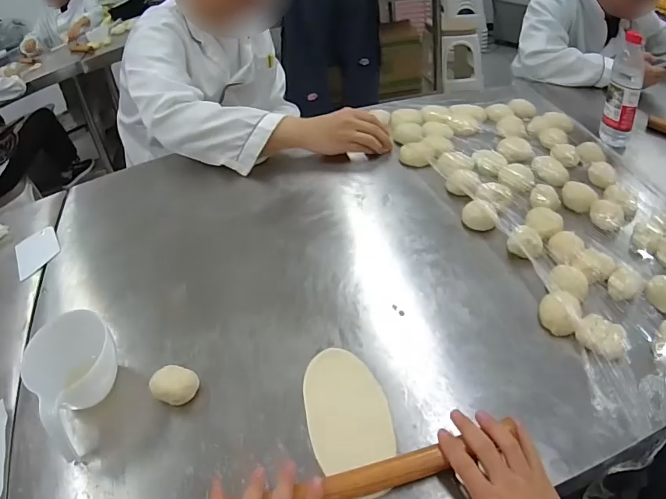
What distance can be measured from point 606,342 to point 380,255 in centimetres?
30.1

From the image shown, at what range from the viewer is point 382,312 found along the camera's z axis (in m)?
0.537

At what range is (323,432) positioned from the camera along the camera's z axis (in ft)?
1.428

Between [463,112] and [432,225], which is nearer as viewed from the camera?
[432,225]

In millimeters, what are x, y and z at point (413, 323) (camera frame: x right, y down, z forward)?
(89, 82, 521)

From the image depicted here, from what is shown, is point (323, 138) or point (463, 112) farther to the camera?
point (463, 112)

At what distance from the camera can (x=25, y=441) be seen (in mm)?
455

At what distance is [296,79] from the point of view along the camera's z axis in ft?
6.163

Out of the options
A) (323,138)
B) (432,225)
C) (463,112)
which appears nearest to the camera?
(432,225)

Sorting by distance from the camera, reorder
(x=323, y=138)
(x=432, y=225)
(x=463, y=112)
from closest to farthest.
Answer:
(x=432, y=225)
(x=323, y=138)
(x=463, y=112)

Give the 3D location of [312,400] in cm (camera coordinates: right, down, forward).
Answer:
(-2.0, 15.2, 46.4)

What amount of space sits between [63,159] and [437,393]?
2.161 m

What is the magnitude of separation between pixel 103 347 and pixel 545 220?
1.869 feet

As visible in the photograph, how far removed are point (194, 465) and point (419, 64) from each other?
2.249 m

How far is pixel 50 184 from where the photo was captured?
197.0 centimetres

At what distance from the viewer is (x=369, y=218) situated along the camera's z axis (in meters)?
0.676

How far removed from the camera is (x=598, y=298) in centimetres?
50.0

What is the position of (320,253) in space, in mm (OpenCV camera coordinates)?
(-17, 5, 626)

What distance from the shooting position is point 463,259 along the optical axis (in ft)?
1.947

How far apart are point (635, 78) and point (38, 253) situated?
42.11 inches

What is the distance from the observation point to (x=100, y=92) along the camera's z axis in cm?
249.5

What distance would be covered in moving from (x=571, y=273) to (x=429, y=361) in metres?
0.213
